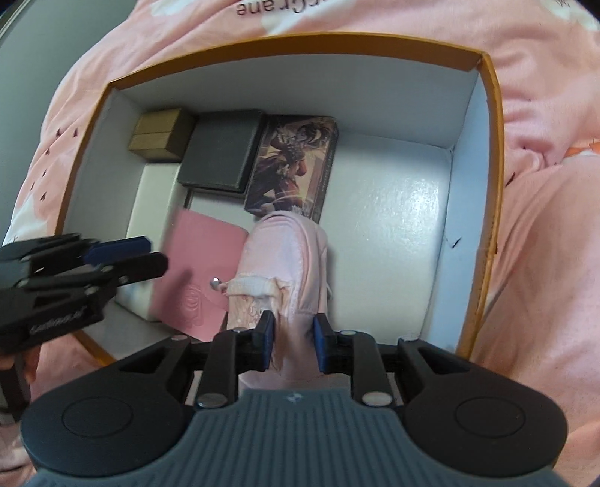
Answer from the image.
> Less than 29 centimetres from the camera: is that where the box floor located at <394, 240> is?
yes
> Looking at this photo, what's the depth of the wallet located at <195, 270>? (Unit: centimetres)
23.3 centimetres
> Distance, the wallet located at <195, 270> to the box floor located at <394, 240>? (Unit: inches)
6.6 inches
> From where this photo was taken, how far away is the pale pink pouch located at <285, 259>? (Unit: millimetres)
140 millimetres
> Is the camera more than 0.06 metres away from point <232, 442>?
no
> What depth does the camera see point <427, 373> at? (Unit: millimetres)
66 millimetres
